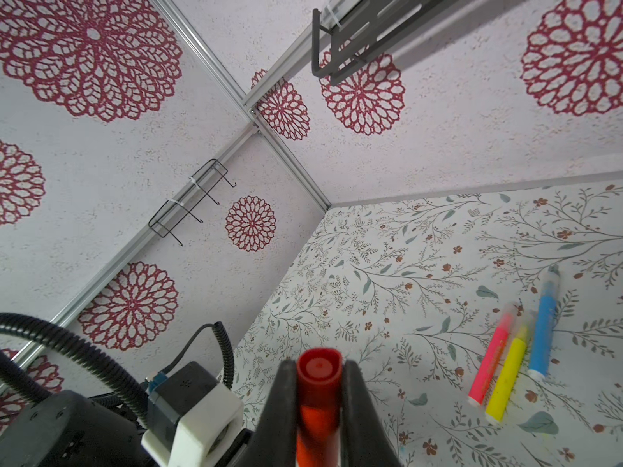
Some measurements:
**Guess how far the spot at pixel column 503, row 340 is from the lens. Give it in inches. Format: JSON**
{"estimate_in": 13.1}

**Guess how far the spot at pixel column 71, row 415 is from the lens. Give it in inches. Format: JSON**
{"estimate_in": 7.0}

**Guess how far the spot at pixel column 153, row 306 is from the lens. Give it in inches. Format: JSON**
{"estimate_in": 28.0}

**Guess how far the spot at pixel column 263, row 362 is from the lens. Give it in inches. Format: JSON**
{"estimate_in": 25.0}

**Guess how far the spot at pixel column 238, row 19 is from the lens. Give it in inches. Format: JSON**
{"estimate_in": 24.2}

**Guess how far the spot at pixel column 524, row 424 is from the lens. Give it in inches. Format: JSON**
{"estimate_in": 11.0}

